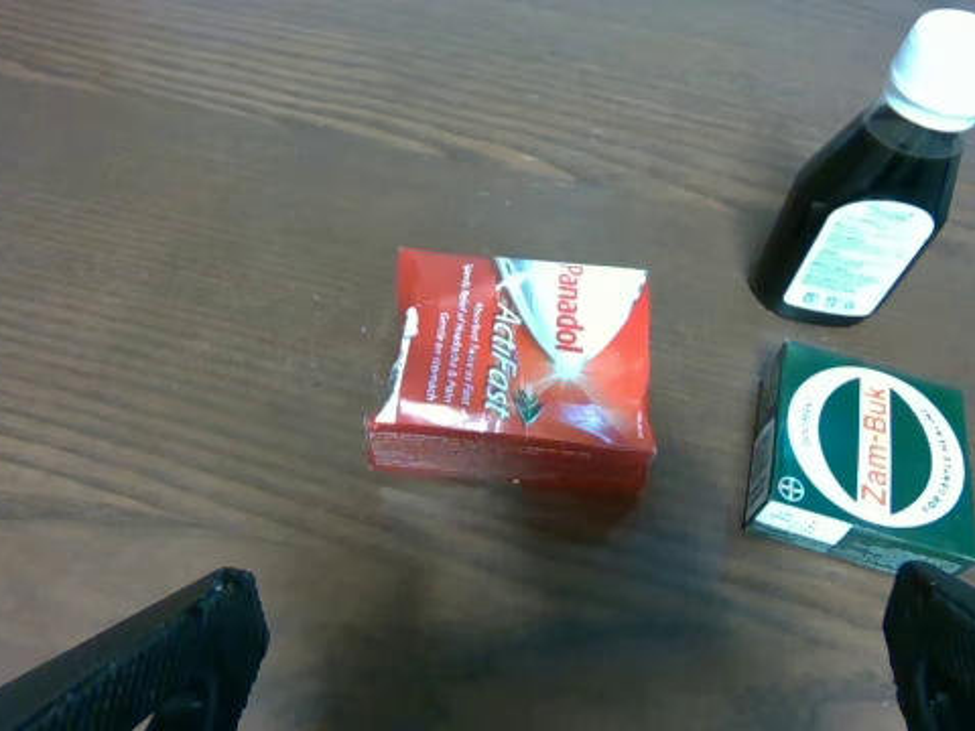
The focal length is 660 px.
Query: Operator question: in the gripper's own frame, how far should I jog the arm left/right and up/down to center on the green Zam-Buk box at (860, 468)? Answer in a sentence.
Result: Aligning the claw with the green Zam-Buk box at (860, 468) in the tool frame takes 9.1 cm to the right and 4.2 cm down.
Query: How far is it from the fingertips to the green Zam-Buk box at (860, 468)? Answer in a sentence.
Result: That's about 13.8 cm.
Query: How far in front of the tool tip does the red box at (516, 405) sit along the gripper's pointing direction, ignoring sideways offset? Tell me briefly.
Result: Approx. 9.7 cm.
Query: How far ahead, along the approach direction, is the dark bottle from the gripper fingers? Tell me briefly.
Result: About 14.3 cm.
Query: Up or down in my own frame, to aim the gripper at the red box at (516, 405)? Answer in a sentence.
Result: To aim directly at the red box at (516, 405), the end effector must shift, in its own frame, down.
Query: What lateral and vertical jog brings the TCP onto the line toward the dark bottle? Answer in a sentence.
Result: Translate 9.9 cm to the right and 2.3 cm up.
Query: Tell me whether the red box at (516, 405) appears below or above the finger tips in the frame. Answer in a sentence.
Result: In the frame, the red box at (516, 405) is above the finger tips.
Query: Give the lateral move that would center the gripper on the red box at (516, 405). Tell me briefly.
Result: 1.2 cm to the left, roughly.
